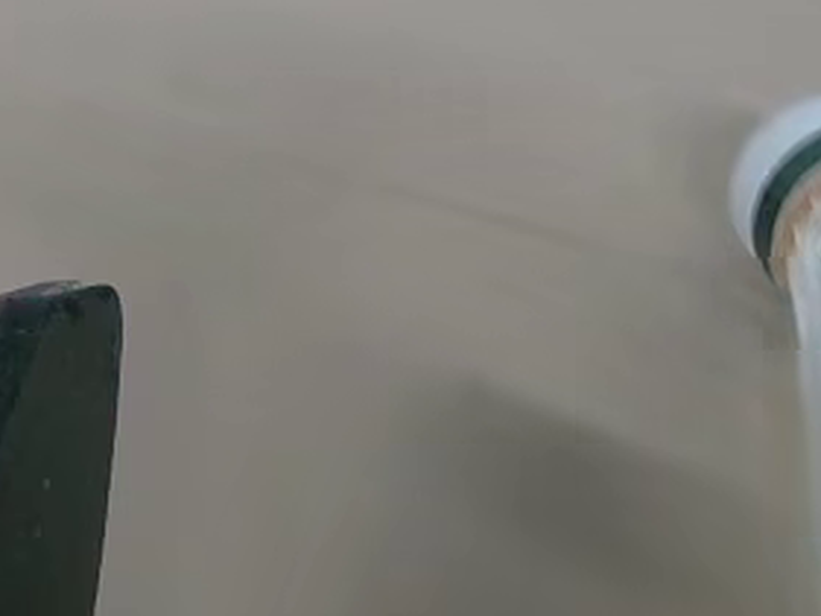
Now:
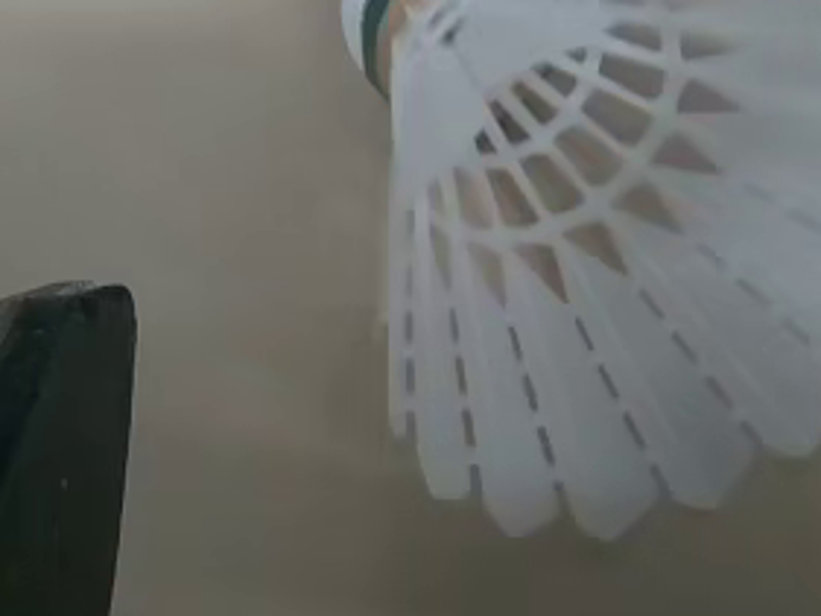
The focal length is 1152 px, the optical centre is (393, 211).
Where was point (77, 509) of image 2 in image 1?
on the gripper
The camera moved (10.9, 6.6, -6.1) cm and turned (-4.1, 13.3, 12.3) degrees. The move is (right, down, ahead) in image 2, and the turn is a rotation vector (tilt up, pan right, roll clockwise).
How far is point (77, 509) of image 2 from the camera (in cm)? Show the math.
Match in image 1: it moves with the camera, so can't triangulate
Estimated depth ≈ 8.1 cm
